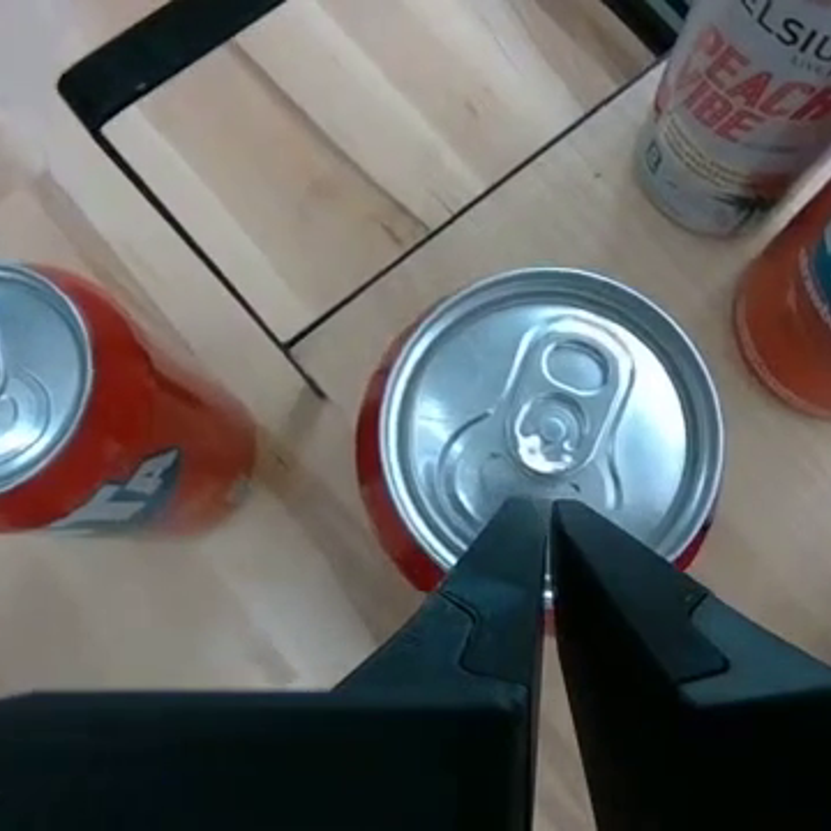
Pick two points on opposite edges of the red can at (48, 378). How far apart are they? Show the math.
Physical size ~ 5.9 cm
Opposite edges: (44, 526), (51, 268)
Size in pixels = sqrt((51 - 44)**2 + (526 - 268)**2) = 258 px
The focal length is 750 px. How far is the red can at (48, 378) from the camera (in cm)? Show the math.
Depth = focal length * physical size / size in pixels = 750 * 5.9 / 258 = 17.2 cm
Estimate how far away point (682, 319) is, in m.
0.250
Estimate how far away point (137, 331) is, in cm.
18.7
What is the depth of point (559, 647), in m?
0.098
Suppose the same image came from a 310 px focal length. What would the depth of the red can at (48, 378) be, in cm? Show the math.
Depth = focal length * physical size / size in pixels = 310 * 5.9 / 258 = 7.1 cm
